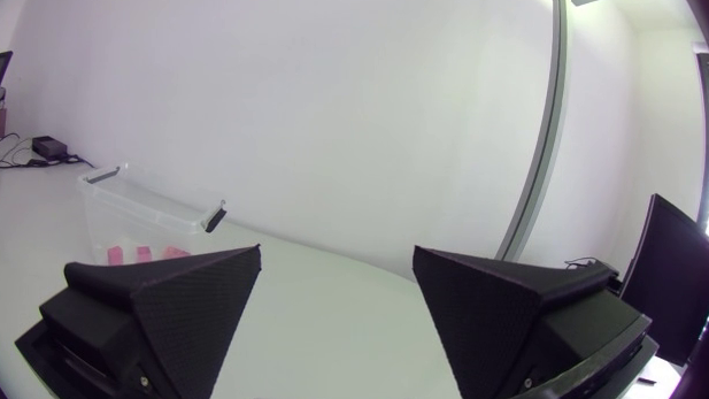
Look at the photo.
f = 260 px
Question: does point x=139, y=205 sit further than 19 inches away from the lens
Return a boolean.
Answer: False

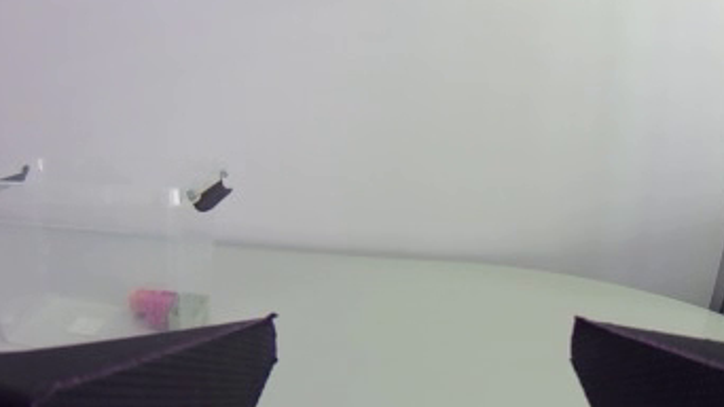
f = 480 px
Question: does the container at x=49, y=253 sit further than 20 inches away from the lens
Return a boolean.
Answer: False

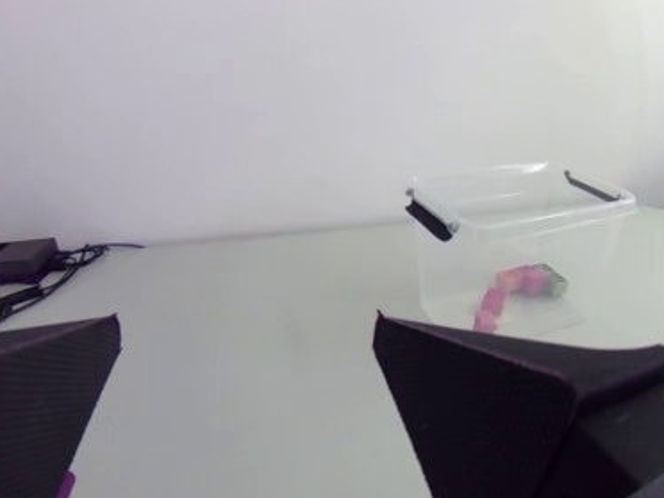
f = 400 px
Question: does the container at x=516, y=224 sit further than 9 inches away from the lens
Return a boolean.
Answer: True

